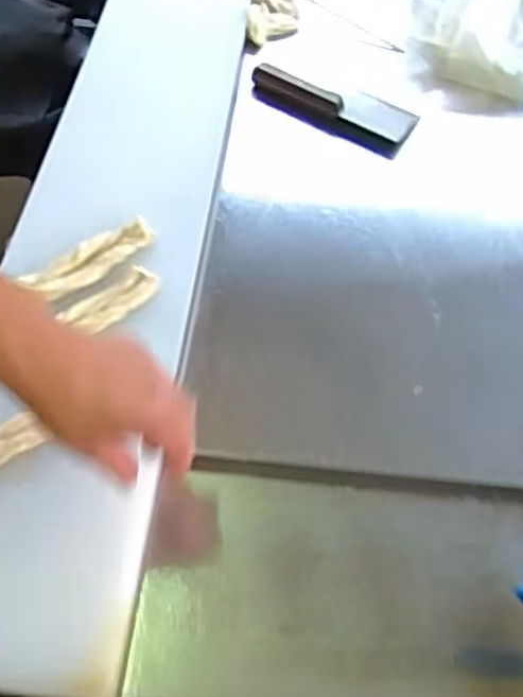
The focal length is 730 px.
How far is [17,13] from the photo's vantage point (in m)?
0.993

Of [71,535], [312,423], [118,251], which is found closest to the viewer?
[71,535]

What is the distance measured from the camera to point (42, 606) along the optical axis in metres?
0.506

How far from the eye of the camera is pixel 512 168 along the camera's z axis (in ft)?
2.846

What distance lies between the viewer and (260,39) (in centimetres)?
90.2

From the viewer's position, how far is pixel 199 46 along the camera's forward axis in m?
0.932

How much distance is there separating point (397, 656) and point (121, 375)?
0.326 m

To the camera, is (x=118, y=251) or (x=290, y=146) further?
(x=290, y=146)

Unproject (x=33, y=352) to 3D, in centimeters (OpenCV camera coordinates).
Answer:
(-13.2, 0.1, 42.9)

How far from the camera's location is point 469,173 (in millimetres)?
890

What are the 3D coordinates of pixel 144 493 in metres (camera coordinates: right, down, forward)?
(-0.082, 0.100, 0.530)

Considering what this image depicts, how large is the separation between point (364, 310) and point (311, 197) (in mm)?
319

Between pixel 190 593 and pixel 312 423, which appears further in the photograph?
pixel 312 423

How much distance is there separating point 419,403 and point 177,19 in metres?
0.633

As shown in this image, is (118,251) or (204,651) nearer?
(204,651)

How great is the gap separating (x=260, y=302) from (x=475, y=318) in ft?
0.648

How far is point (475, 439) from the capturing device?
0.600 meters

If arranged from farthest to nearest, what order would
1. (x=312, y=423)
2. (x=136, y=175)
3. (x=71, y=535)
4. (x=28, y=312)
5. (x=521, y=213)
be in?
(x=136, y=175) > (x=521, y=213) > (x=312, y=423) > (x=71, y=535) > (x=28, y=312)

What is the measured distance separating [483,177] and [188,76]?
0.404m

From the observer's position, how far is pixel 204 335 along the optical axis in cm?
67.1

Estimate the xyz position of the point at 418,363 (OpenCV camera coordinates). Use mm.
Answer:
(137, 11, 644)

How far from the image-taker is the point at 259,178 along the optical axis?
36.86 inches

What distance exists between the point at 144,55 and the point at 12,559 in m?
0.693
